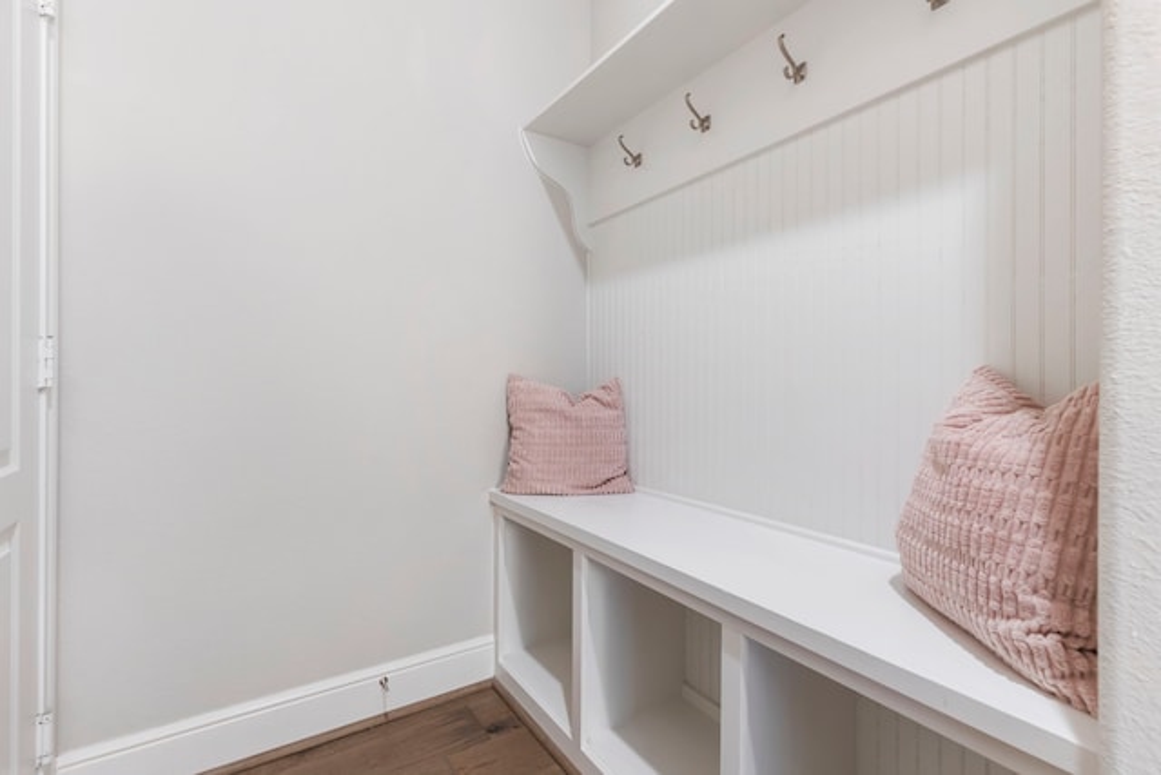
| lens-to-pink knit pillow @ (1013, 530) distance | 0.879 m |
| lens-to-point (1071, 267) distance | 1.032 m |
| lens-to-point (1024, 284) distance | 1.083 m |
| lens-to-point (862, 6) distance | 1.277 m |
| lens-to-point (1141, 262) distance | 0.684 m |
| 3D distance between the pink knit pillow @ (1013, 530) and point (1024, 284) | 0.448 m |
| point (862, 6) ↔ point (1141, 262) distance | 0.858 m |
